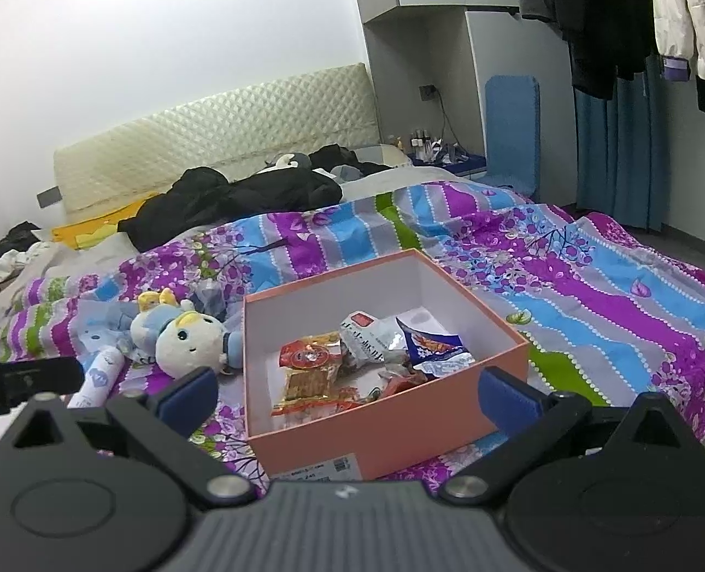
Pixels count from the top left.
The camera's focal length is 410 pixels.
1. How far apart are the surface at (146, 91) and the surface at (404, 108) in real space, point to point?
4.9 feet.
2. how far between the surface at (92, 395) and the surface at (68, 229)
5.5 feet.
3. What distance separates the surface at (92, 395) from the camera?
1.9 feet.
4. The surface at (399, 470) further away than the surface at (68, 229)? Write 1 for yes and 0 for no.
0
